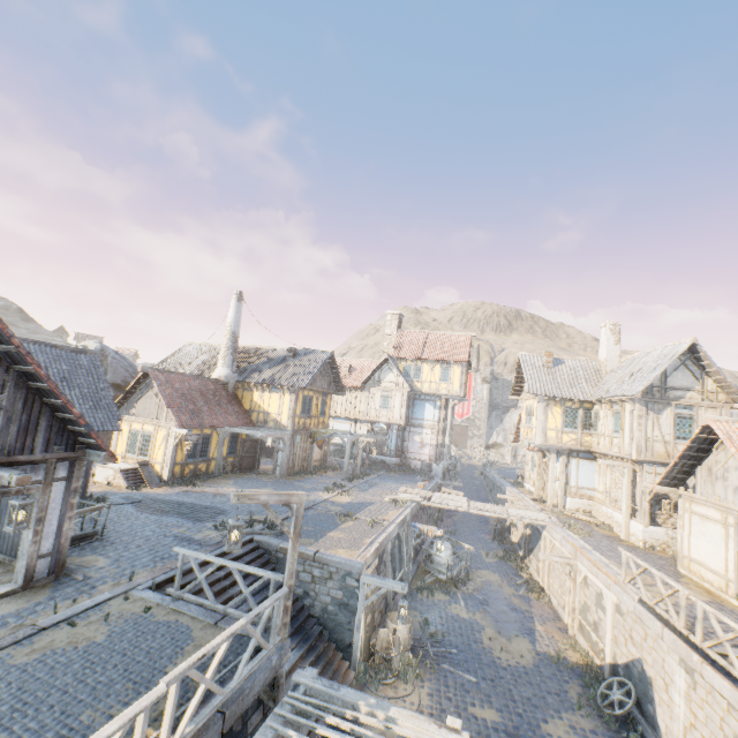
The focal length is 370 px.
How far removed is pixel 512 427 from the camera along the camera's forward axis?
64250 millimetres

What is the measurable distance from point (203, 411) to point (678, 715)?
71.6 ft

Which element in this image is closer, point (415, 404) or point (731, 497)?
point (731, 497)

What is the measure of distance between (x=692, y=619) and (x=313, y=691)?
36.5 feet

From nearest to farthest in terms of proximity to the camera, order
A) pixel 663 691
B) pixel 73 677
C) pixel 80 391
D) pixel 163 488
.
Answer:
pixel 73 677
pixel 663 691
pixel 80 391
pixel 163 488

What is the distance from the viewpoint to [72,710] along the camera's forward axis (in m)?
5.50

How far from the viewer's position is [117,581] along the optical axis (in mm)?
9172

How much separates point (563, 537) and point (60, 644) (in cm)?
1843

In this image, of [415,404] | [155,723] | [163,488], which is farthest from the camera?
[415,404]

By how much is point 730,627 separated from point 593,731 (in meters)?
4.85

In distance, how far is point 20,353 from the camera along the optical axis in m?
7.30

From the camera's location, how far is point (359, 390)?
117 ft

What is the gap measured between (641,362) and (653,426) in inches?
162

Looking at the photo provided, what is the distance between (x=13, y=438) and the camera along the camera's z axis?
7.74 meters

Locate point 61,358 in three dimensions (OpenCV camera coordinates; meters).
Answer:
(-12.19, -0.43, 14.64)

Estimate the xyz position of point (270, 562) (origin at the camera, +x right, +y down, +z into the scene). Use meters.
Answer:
(-3.43, 6.71, 12.83)

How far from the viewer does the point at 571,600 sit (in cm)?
1529

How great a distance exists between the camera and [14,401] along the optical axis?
7746mm

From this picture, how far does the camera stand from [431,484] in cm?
2697

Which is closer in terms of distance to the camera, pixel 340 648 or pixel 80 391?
pixel 340 648

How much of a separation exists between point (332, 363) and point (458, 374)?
36.9ft

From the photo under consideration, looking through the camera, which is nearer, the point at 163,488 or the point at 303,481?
the point at 163,488

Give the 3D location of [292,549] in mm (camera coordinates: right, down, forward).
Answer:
(-1606, 3779, 7727)
